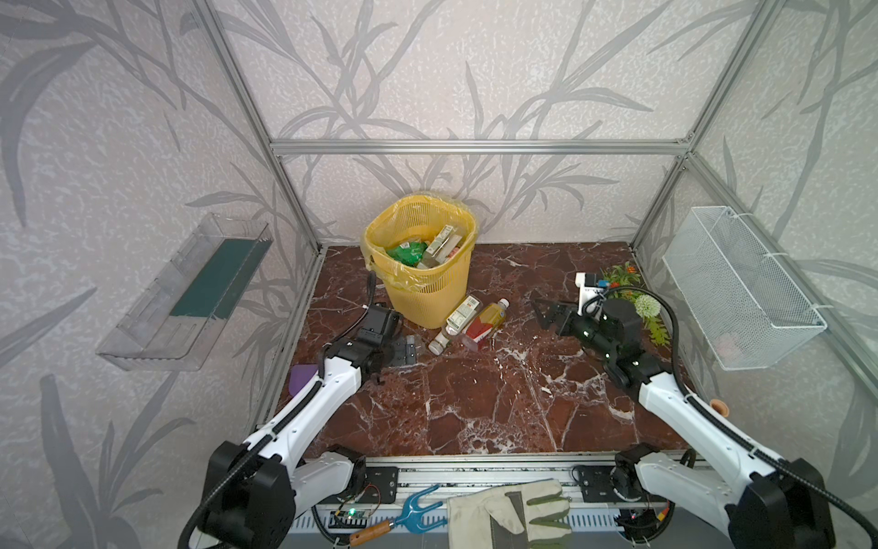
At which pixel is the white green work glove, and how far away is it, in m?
(510, 516), 0.705 m
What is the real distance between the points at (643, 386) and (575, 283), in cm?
24.0
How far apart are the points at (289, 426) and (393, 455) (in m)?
0.415
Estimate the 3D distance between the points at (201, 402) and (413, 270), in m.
0.544
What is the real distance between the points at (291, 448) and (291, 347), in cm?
63.7
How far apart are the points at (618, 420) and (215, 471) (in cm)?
82.6
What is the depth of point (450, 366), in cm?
93.9
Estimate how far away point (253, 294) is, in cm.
92.5
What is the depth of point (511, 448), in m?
0.804
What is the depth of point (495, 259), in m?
1.190
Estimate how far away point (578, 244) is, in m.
1.242
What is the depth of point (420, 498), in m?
0.738
